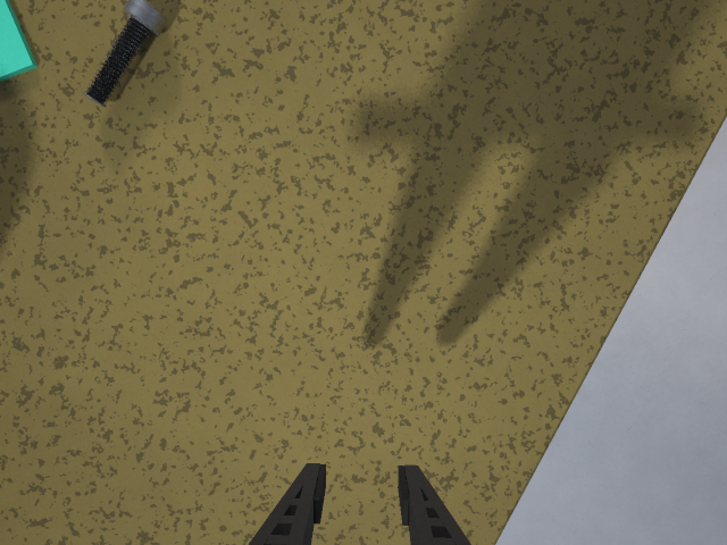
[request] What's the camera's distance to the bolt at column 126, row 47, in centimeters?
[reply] 16.3
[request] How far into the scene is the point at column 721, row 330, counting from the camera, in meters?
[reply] 1.048
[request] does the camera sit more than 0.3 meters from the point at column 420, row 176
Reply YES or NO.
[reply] NO
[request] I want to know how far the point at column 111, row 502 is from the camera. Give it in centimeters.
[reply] 18.3
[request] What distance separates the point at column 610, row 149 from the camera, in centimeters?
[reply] 17.8
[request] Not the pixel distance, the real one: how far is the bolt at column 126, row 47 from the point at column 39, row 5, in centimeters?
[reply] 3.7
